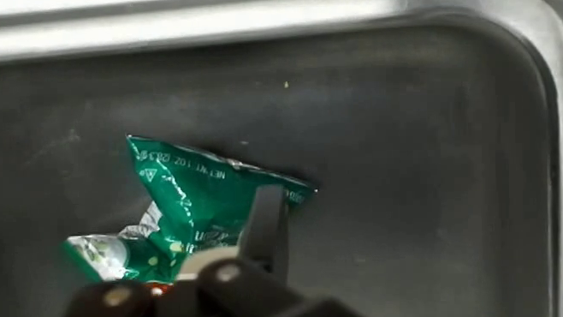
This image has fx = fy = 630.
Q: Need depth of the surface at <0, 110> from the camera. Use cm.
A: 41.7cm.
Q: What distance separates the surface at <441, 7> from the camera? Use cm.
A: Around 26.0cm.
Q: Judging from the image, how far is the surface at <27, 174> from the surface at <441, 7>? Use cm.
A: Looks like 30.7cm.
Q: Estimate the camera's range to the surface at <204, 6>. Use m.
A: The camera is 0.273m from the surface at <204, 6>.
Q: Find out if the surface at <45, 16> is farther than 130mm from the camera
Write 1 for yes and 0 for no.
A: 1
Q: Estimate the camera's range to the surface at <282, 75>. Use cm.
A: I'd say 37.5cm.
